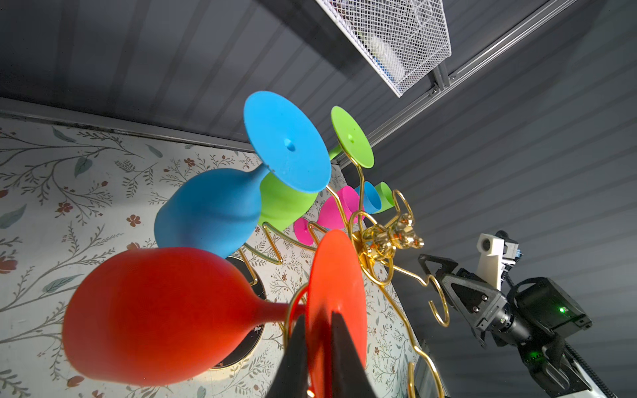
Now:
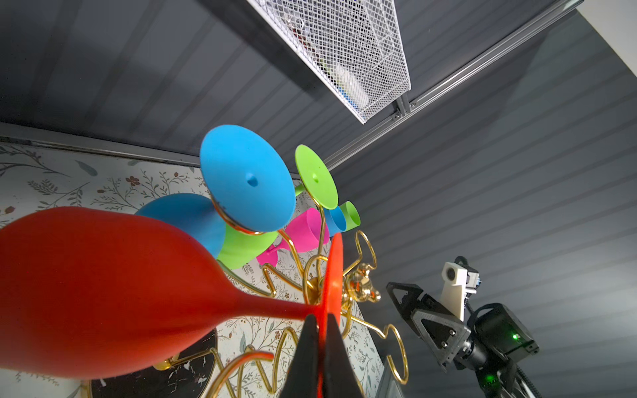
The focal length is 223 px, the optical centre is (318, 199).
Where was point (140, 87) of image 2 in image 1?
[194, 76]
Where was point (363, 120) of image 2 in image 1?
[400, 93]
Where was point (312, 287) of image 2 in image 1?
[356, 238]
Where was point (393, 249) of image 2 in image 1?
[430, 231]
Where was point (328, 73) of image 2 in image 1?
[365, 44]
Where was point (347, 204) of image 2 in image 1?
[382, 185]
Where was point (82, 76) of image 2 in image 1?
[150, 69]
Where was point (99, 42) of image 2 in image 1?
[163, 36]
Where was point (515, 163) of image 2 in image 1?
[574, 132]
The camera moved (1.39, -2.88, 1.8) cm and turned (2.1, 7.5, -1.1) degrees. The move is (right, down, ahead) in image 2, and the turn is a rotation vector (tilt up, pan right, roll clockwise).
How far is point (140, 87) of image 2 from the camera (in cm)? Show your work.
Match in image 1: (194, 76)
Lens distortion: small, but non-square pixels can throw off triangulation
Estimated depth: about 34.2 cm
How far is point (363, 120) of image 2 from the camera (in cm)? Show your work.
Match in image 1: (400, 93)
Lens distortion: small, but non-square pixels can throw off triangulation
Estimated depth: about 45.3 cm
